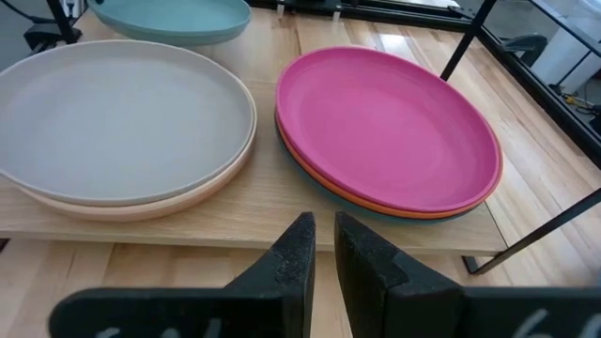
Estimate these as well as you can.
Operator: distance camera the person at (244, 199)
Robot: Can't see any person
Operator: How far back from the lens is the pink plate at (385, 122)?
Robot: 29.2 cm
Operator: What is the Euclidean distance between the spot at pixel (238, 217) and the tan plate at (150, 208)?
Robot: 6.0 cm
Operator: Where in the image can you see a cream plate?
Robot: (112, 118)
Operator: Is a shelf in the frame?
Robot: Yep
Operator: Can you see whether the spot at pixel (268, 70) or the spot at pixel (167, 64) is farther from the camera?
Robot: The spot at pixel (268, 70)
